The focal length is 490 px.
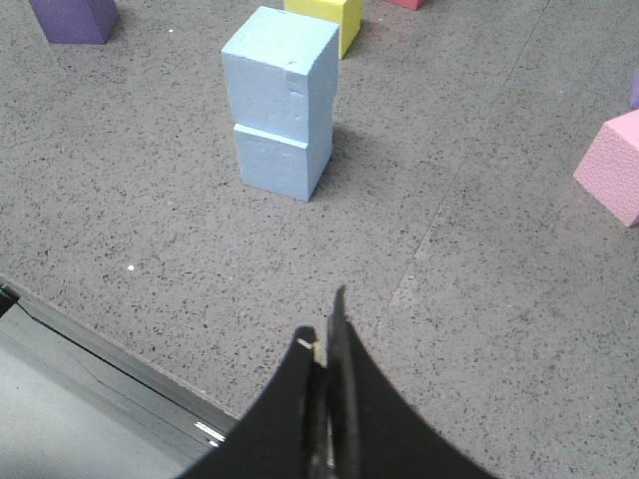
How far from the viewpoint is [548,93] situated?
1.571 feet

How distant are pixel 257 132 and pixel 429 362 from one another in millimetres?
199

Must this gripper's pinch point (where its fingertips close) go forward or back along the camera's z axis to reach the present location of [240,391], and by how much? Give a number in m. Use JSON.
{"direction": "forward", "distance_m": 0.190}

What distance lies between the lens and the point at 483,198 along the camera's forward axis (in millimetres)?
400

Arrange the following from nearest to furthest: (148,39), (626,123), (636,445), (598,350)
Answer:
1. (636,445)
2. (598,350)
3. (626,123)
4. (148,39)

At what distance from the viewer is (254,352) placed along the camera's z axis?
32.2 centimetres

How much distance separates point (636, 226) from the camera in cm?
38.3

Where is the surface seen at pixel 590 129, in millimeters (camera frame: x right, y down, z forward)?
(247, -89, 448)

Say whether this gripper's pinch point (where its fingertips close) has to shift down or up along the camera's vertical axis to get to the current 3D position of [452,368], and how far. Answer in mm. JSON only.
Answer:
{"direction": "down", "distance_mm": 58}

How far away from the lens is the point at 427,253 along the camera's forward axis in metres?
0.368

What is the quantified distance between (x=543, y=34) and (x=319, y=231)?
14.18 inches

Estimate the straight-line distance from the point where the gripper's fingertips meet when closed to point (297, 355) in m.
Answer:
0.023

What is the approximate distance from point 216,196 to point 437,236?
18.0 cm

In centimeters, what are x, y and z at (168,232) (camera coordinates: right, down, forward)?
(-11.4, 0.3, 38.0)

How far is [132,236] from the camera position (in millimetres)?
378

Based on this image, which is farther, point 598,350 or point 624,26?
point 624,26

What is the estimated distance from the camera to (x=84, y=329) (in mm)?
335

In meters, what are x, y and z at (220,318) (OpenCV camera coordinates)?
(-0.066, 0.062, 0.336)

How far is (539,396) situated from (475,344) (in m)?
0.047

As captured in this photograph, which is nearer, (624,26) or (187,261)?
(187,261)

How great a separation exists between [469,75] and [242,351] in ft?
1.161

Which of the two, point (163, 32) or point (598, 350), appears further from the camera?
point (163, 32)

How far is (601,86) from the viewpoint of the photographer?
0.485 metres

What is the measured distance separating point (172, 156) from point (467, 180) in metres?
0.253

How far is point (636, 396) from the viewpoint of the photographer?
304 mm

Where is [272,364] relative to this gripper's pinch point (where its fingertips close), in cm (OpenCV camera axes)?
(-3.2, 5.6, 20.1)

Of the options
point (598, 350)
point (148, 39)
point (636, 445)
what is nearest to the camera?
point (636, 445)
